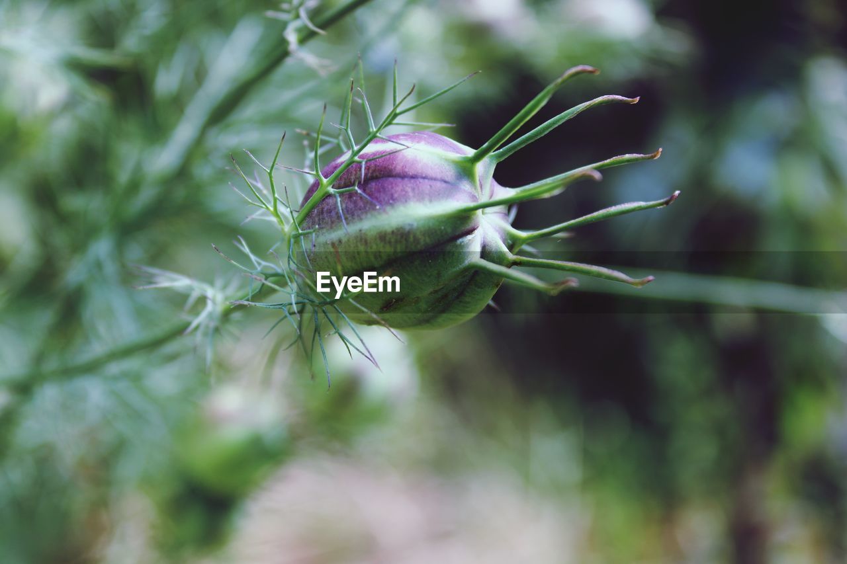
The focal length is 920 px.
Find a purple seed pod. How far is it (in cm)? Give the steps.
Pixel: (438, 222)
Opposite edges: (296, 259), (658, 154)
Span in the image = √((658 - 296)² + (259 - 154)²) = 377 px
Real span ≈ 4.5 cm
Distance = focal length × real span / span in the image = 920 × 4.5 / 377 = 11.0 cm
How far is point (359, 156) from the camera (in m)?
0.116
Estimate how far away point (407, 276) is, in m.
0.107
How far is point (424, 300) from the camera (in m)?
0.110
